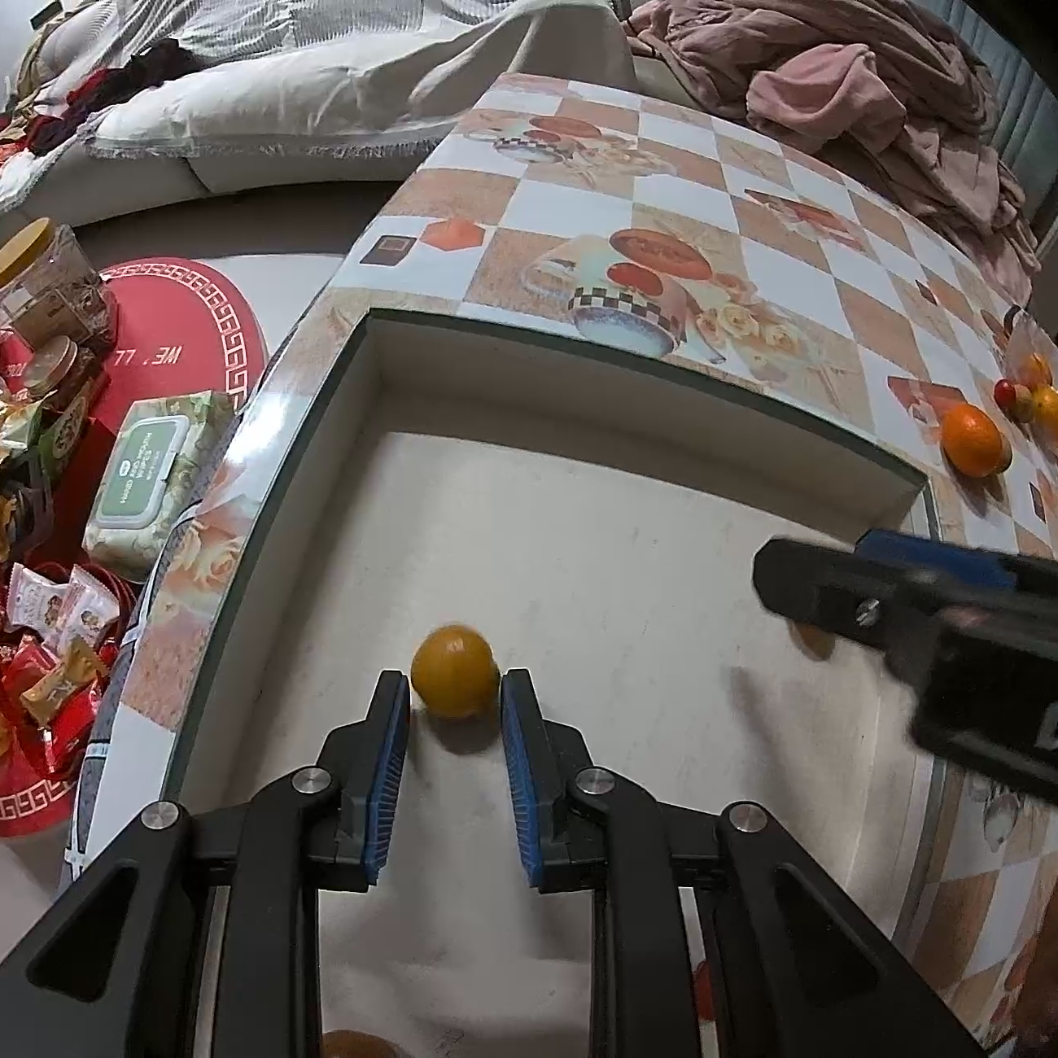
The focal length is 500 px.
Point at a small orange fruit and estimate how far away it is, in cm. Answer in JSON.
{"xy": [452, 670], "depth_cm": 11.4}
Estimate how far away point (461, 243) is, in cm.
20.6
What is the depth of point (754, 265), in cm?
20.4
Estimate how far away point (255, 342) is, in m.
0.444
